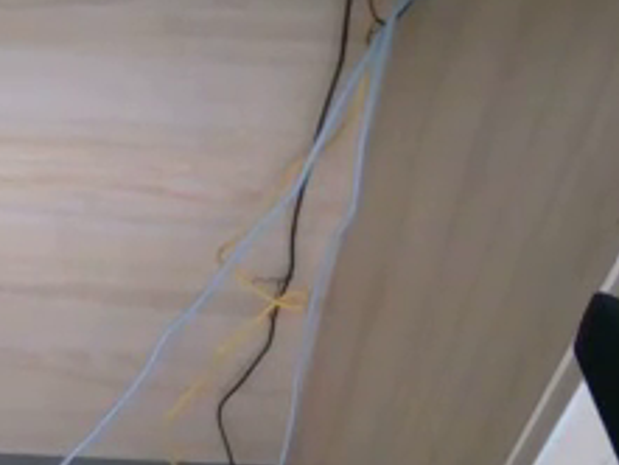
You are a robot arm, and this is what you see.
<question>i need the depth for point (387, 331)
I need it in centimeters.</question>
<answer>79.2 centimeters</answer>
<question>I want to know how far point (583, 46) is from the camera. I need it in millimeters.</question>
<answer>509 millimeters</answer>
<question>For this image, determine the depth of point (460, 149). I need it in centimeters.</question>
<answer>66.4 centimeters</answer>
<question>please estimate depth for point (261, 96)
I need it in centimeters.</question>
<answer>88.5 centimeters</answer>
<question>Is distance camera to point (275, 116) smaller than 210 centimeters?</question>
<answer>yep</answer>
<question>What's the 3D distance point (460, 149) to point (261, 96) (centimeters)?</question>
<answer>27.3 centimeters</answer>
